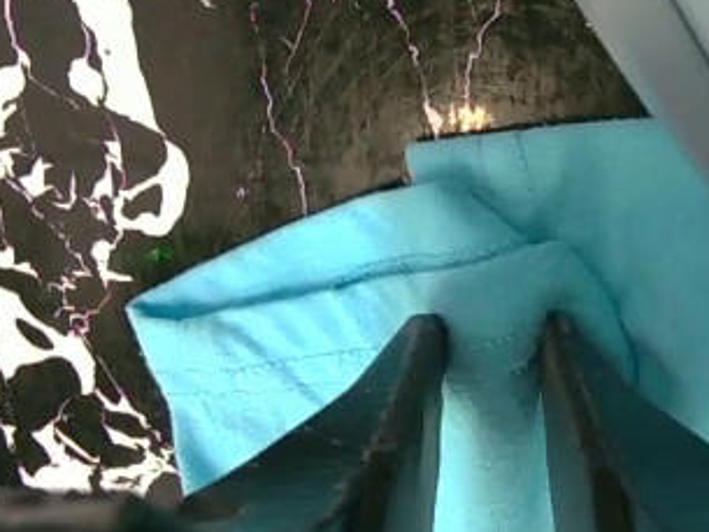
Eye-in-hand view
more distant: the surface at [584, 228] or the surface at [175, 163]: surface at [175, 163]
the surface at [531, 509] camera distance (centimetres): 15.6
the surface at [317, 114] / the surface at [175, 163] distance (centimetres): 3.2
